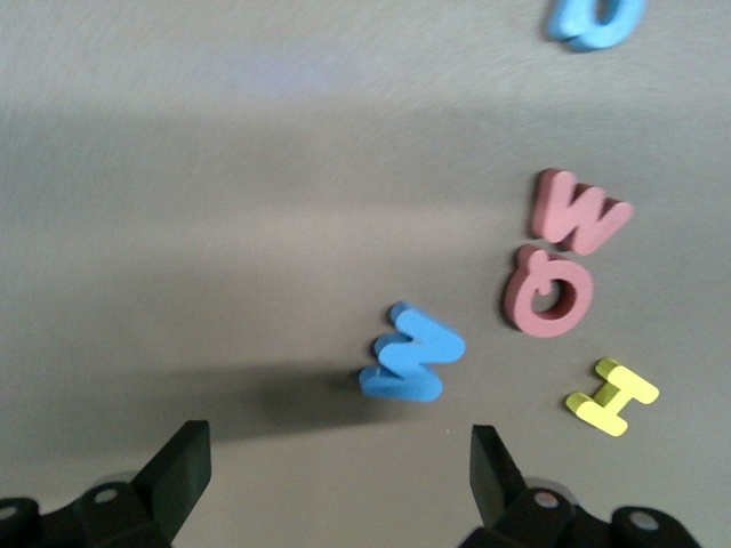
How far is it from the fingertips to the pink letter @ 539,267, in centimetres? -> 9.9 centimetres
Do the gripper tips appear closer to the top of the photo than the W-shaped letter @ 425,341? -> no
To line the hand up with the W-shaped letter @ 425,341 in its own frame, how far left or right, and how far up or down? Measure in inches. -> right by 1.2 inches, up by 1.5 inches
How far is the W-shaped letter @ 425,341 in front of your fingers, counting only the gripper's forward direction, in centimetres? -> 0.6 centimetres
